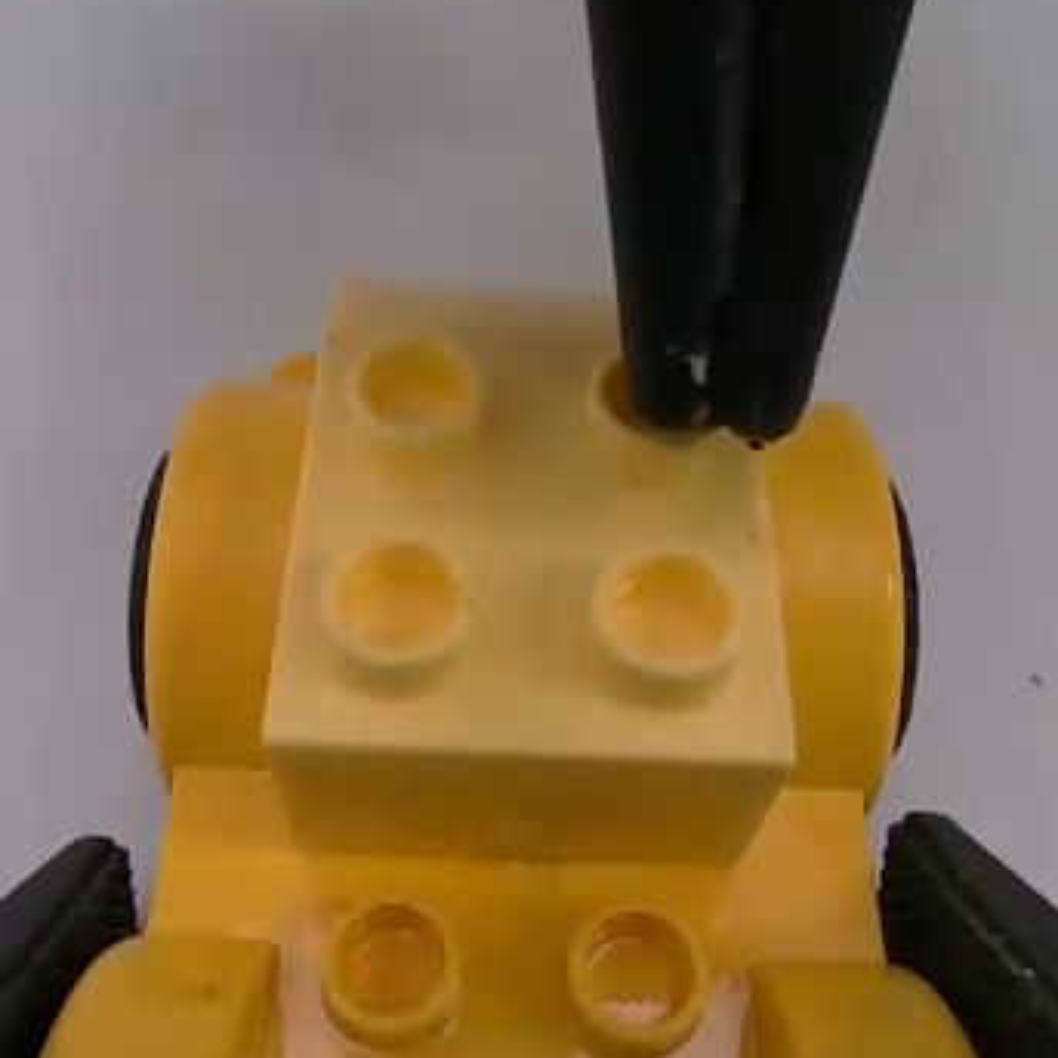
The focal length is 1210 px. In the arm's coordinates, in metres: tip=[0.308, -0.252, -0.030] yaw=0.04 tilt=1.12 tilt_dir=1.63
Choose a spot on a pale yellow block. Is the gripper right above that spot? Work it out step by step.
Pale yellow block: pixel (532, 744)
Spot straight below the gripper: (501, 898)
Offset right in the picture ≈ 0.003 m
Offset up in the picture ≈ -0.001 m
Picture right, in the arm's axes = (cos(yaw), sin(yaw)) = (cos(0.04), sin(0.04)) = (0.999, 0.040)
Picture up, in the arm's axes = (-sin(yaw), cos(yaw)) = (-0.040, 0.999)
Move = offset right × picture right + offset up × picture up = 0.003 × (0.999, 0.040) + (-0.001) × (-0.040, 0.999) = (0.003, -0.001) m
Target = tip + move = (0.308, -0.252) + (0.003, -0.001) = (0.311, -0.253) m
Distance to move = √(0.003² + (-0.001)²) = 0.003 m
Lined up (within 0.02 m)? 0.003 < 0.02, so yes
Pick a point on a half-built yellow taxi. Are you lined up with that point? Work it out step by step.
Half-built yellow taxi: pixel (223, 609)
Spot straight below the gripper: (501, 898)
Offset right in the picture ≈ -0.019 m
Offset up in the picture ≈ 0.013 m
Picture right, in the arm's axes = (cos(yaw), sin(yaw)) = (cos(0.04), sin(0.04)) = (0.999, 0.040)
Picture up, in the arm's axes = (-sin(yaw), cos(yaw)) = (-0.040, 0.999)
Move = offset right × picture right + offset up × picture up = -0.019 × (0.999, 0.040) + 0.013 × (-0.040, 0.999) = (-0.020, 0.012) m
Target = tip + move = (0.308, -0.252) + (-0.020, 0.012) = (0.288, -0.240) m
Distance to move = √((-0.020)² + 0.012²) = 0.023 m
Lined up (within 0.02 m)? 0.023 ≥ 0.02, so no
